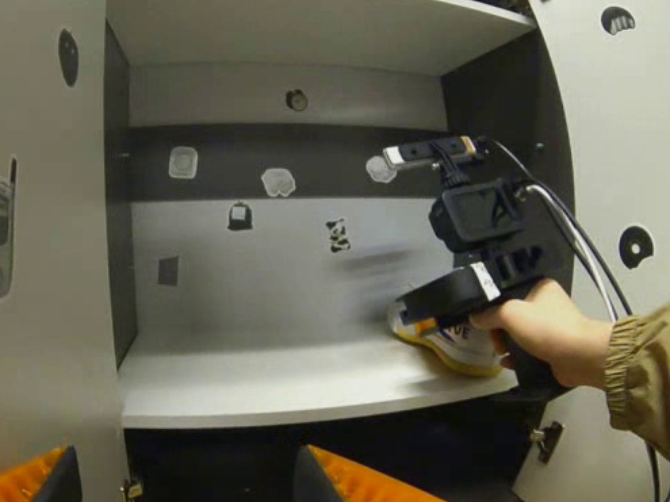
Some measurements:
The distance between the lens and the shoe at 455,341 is 43 centimeters.
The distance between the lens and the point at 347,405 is 37 centimeters.
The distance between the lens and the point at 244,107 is 56 centimeters.
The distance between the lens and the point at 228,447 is 56 centimeters.
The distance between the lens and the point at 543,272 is 34 centimeters.
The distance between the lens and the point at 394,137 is 63 centimeters.
